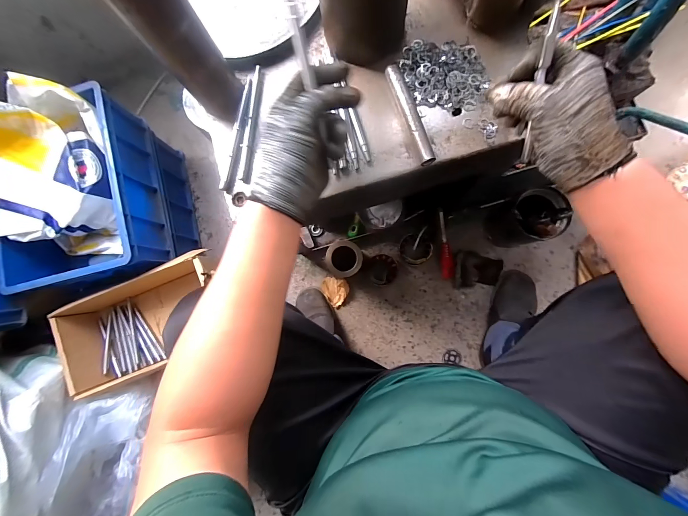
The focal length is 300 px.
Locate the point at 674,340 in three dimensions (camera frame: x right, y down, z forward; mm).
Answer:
(314, 79, 284)

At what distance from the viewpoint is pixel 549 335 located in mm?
427

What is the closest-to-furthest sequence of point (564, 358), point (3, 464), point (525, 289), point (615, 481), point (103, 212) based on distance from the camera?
point (615, 481), point (564, 358), point (3, 464), point (103, 212), point (525, 289)

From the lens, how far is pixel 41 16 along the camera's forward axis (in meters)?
0.781

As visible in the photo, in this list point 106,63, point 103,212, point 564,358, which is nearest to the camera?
point 564,358

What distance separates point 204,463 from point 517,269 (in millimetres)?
804

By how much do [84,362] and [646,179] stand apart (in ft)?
3.326

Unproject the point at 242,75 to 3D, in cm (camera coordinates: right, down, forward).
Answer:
(-14.6, -26.0, 42.8)

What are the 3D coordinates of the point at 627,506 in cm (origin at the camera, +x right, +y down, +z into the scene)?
(20.4, 17.9, 21.5)

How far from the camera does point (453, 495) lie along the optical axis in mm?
258

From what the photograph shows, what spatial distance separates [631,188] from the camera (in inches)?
10.62

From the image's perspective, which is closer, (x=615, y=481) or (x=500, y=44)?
(x=615, y=481)

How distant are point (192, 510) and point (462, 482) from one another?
0.223 metres

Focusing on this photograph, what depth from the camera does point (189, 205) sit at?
0.886 meters

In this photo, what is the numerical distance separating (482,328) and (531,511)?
2.005 feet

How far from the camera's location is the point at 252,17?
1.375ft

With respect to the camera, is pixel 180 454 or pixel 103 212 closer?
pixel 180 454

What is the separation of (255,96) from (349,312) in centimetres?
57.4

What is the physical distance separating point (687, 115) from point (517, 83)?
971 mm

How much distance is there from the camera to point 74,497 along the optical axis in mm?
662

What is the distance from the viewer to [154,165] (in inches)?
29.80

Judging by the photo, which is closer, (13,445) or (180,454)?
(180,454)

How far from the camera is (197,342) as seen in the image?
301 mm
